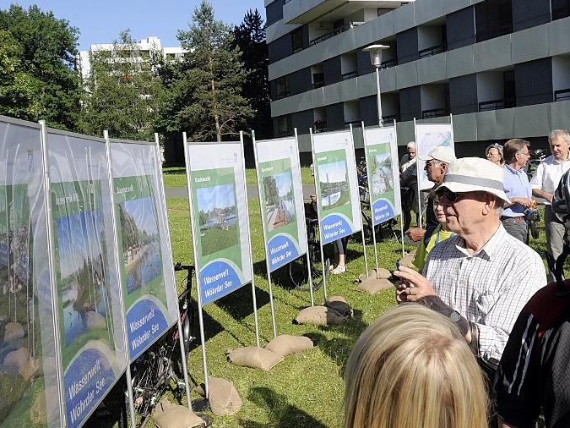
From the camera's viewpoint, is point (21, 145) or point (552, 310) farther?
point (21, 145)

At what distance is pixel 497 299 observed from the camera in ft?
10.1

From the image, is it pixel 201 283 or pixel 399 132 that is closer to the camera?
pixel 201 283

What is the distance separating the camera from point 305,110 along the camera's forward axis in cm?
4643

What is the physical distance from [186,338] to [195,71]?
168ft

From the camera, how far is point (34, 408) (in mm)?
2635

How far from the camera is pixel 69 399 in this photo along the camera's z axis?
3.06m

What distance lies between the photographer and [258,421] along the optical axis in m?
5.26

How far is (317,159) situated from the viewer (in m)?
8.84

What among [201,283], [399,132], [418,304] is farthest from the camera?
[399,132]

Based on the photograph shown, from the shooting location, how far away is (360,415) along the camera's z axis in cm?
176

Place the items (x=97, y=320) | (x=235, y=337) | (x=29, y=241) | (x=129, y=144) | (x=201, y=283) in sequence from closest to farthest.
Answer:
(x=29, y=241) < (x=97, y=320) < (x=129, y=144) < (x=201, y=283) < (x=235, y=337)

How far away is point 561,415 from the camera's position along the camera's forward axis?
6.60 ft

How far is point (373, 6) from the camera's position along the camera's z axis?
4024 cm

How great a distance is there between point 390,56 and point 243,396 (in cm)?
3394

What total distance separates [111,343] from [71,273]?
2.57ft

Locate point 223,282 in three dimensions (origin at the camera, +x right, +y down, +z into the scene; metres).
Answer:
(-0.61, 0.68, 6.10)

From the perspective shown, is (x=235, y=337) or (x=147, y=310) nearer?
(x=147, y=310)

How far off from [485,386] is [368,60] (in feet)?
124

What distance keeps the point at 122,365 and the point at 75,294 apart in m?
0.96

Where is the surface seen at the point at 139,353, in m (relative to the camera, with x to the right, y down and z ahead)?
(-1.03, 0.99, 4.39)

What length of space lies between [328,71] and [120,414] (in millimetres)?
39828

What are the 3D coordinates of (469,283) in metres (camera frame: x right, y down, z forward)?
(0.94, 0.36, 3.23)
